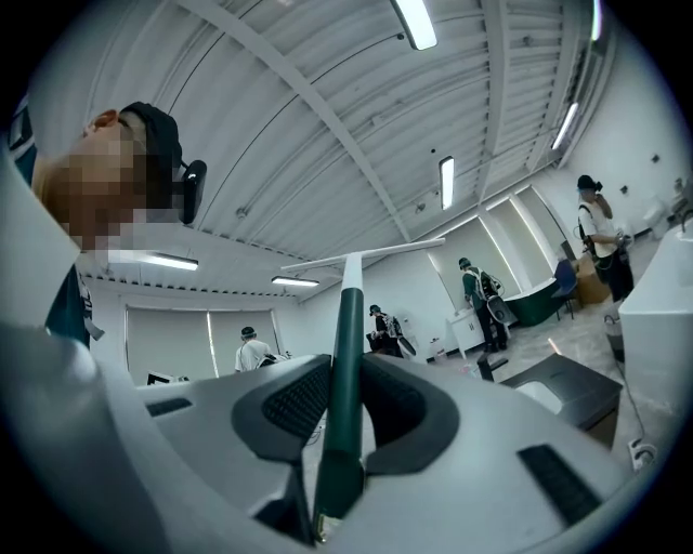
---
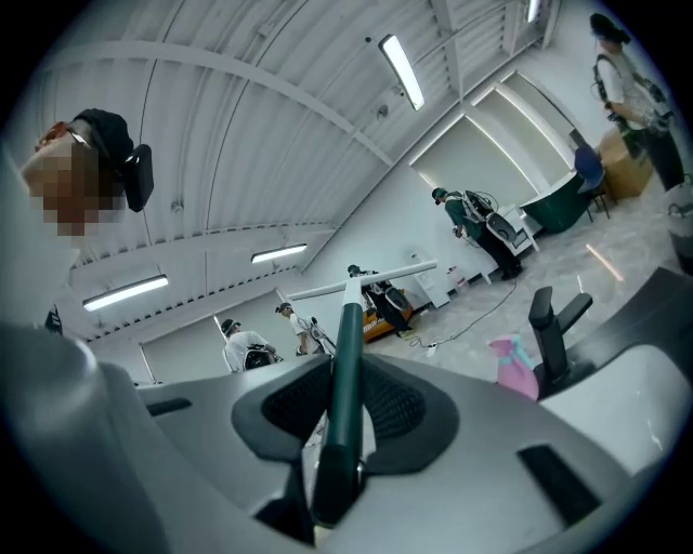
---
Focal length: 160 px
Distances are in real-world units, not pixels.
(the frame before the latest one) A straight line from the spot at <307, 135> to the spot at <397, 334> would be three hundred twelve centimetres long.
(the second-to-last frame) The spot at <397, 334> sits two hundred eighty-one centimetres from the camera.
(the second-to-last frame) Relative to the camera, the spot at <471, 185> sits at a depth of two hundred fifty centimetres.
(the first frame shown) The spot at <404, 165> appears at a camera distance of one hundred seventy-six centimetres.
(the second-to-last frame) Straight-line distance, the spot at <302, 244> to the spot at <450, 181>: two hundred thirty-six centimetres.
